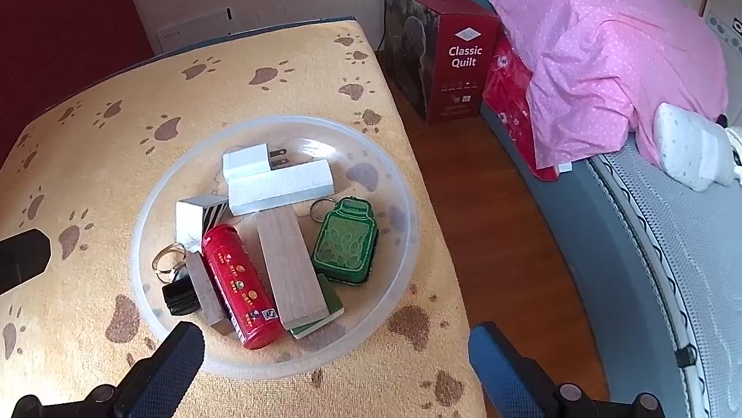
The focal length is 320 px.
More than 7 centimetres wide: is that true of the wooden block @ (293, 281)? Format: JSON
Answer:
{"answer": false}
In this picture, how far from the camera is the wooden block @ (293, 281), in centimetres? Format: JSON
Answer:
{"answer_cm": 20.3}
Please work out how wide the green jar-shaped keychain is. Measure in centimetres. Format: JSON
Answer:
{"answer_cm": 4.2}
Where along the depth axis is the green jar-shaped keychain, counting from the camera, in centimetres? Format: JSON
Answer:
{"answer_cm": 22.7}
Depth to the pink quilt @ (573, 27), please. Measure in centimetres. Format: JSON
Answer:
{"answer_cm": 64.9}
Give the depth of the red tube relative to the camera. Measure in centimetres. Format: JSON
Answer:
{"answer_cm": 19.8}
